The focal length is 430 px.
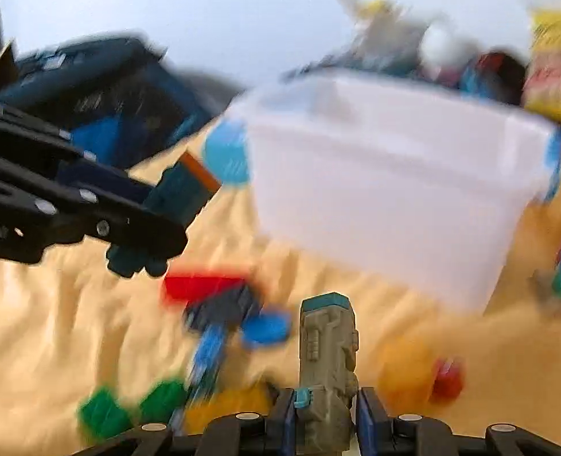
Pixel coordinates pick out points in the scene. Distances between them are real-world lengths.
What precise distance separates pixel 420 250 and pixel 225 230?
192 mm

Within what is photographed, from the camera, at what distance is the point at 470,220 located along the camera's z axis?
0.918 ft

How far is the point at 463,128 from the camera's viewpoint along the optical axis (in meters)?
0.395

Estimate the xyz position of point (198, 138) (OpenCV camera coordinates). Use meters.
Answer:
(-0.124, -0.136, 0.628)

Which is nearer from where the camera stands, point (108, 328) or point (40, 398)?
point (40, 398)

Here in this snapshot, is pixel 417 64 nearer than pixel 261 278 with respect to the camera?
No

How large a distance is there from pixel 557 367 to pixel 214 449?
0.298 metres

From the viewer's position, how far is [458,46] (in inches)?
24.85

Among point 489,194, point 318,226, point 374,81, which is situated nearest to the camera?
point 489,194

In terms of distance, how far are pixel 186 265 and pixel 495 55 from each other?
0.590 m

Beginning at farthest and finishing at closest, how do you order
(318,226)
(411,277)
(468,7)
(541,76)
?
(468,7), (541,76), (318,226), (411,277)

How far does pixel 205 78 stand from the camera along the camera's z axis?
1160mm

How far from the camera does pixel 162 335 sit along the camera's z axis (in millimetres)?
323

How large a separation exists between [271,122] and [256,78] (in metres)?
0.790

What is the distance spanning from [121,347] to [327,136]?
223 millimetres

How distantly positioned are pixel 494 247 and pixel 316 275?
0.150 metres

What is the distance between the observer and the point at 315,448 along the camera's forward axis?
0.119m

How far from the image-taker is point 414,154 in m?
0.271

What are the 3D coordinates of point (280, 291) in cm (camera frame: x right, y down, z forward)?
(0.0, 5.3, 35.5)

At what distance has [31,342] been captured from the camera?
314 millimetres

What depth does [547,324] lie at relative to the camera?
0.995 feet

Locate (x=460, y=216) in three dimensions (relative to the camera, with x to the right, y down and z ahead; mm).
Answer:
(125, -11, 283)

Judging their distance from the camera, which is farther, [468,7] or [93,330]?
[468,7]
